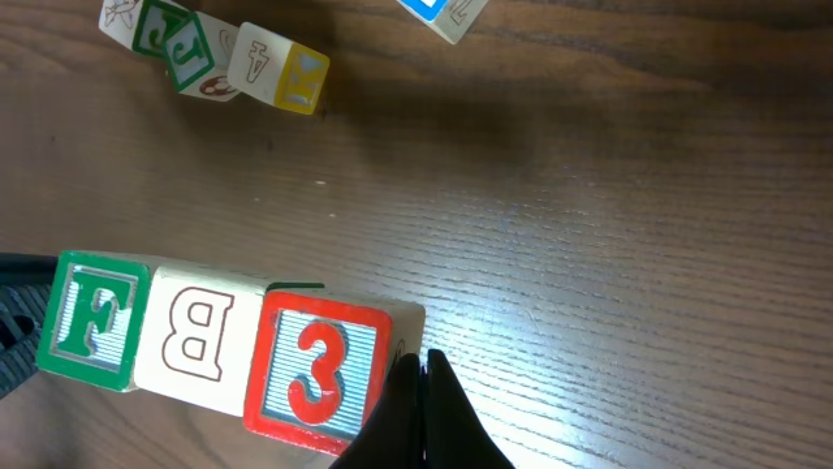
Which direction, left or right from the camera's perspective, does the green cube at pixel 96,306 travel if someone pushes it directly away from the pale block at pixel 279,69?
Left
To nest the pale block at pixel 279,69 onto the green cube at pixel 96,306, which horizontal direction must the pale block at pixel 279,69 move as the camera sees it: right or left?
Left
If the pale block at pixel 279,69 is ranked as less distant from the camera than the green cube at pixel 96,306, is that ranking correct or wrong?
Wrong
If the items were listed from top to bottom as they appear in the image, would the green-faced cube at pixel 201,39 come after the green cube at pixel 96,306?
No
